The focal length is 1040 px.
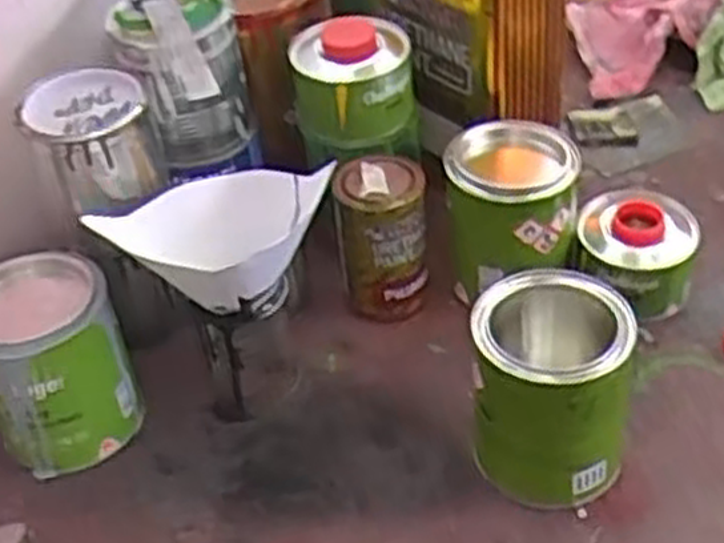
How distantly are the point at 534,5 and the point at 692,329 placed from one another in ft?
1.016

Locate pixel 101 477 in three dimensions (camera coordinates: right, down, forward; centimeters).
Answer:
(-19.8, 15.6, 80.6)

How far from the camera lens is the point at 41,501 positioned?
0.794m

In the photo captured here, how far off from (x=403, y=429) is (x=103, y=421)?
229mm

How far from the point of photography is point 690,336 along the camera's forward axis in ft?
2.866

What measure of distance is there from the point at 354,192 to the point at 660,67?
48.1 cm

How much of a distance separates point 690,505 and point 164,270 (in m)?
0.405

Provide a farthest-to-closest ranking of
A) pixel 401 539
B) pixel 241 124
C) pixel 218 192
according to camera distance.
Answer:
pixel 241 124 > pixel 218 192 > pixel 401 539

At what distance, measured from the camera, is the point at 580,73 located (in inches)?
47.14

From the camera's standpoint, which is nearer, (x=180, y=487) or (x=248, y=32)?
(x=180, y=487)

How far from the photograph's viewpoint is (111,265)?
844mm

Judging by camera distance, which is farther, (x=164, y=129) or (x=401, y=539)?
(x=164, y=129)

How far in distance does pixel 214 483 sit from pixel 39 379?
152 millimetres

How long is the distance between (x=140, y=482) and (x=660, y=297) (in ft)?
1.466

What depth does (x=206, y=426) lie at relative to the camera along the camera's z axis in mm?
833

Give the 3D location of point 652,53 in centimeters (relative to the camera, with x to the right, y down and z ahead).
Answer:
(32.7, -24.4, 115.3)

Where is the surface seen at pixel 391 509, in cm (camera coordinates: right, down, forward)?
(2.2, 17.2, 76.2)

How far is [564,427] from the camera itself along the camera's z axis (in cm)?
68.6

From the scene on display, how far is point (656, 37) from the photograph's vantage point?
115.9 centimetres

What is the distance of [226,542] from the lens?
2.470 ft

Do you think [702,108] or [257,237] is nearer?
[257,237]

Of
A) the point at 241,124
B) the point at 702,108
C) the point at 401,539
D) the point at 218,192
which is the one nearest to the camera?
the point at 401,539

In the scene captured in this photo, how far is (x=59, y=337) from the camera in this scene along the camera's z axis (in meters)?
0.743
